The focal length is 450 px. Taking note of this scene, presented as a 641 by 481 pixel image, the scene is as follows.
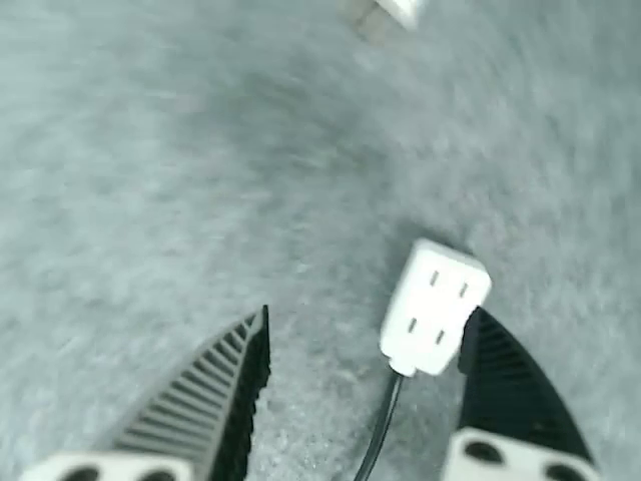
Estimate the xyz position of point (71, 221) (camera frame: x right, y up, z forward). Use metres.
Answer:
(-0.124, 0.010, 0.229)

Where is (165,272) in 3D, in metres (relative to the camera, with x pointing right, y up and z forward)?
(-0.076, -0.015, 0.224)

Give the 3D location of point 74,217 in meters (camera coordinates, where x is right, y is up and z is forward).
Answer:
(-0.122, 0.012, 0.228)

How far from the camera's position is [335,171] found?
0.202 meters

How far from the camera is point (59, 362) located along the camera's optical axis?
243 millimetres

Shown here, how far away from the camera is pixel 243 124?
0.674 ft

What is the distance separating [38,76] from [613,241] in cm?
27.2

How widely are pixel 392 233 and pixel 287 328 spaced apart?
0.067 meters

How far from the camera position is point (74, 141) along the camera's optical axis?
0.725ft

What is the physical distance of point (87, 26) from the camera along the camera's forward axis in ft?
0.687

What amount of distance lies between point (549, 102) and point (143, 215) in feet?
0.616

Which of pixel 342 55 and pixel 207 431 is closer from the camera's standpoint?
pixel 207 431

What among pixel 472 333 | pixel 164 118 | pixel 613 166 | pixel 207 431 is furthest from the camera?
pixel 164 118

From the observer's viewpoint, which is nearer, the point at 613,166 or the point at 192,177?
the point at 613,166

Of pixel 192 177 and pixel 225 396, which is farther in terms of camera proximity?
pixel 192 177

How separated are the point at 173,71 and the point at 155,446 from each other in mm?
175

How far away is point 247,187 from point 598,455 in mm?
200

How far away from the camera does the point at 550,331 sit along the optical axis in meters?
0.200

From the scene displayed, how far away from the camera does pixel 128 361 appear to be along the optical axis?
0.771 ft

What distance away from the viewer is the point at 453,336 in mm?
188

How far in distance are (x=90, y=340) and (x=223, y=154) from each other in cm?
12.2

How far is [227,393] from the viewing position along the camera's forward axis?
91 millimetres

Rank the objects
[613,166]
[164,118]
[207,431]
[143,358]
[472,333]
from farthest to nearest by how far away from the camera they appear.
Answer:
[143,358]
[164,118]
[613,166]
[472,333]
[207,431]
